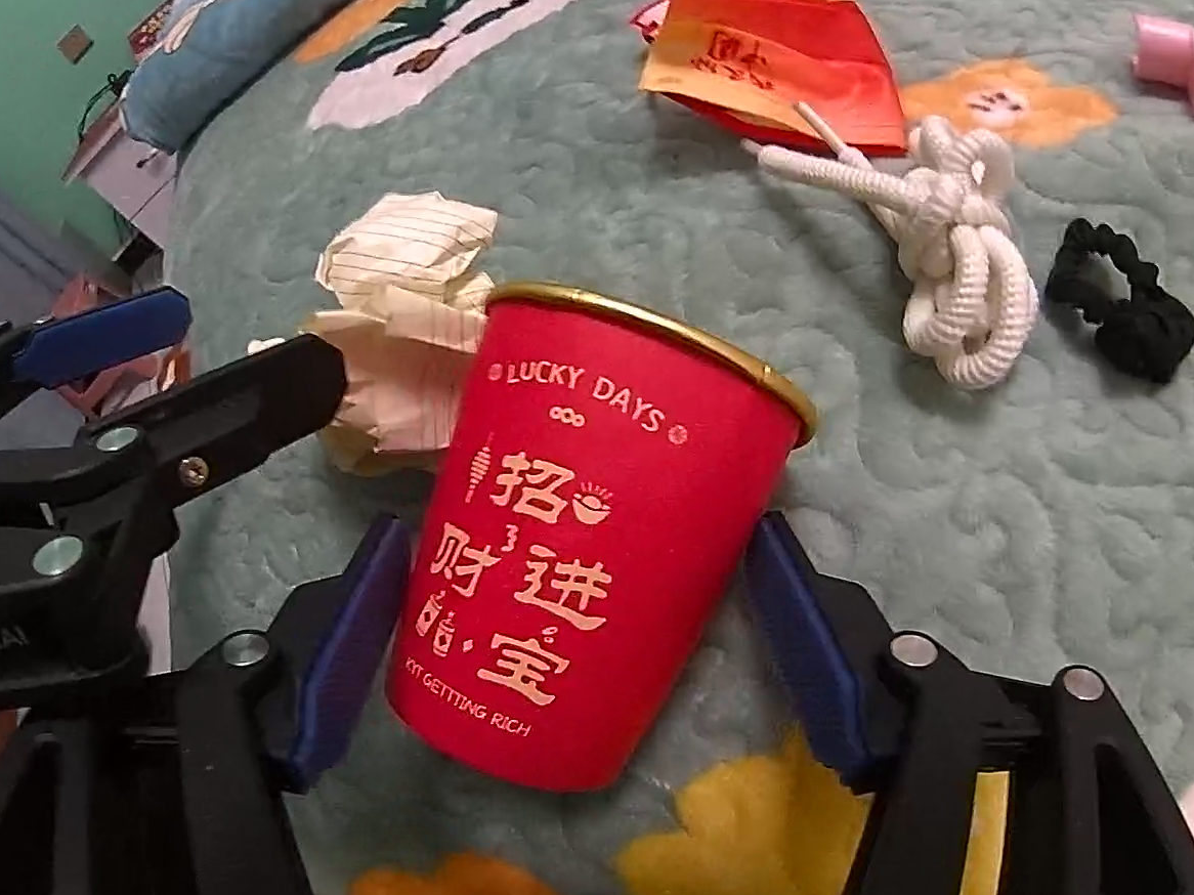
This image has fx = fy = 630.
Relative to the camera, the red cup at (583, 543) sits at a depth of 9.2 centimeters.
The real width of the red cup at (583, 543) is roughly 5.4 centimeters.
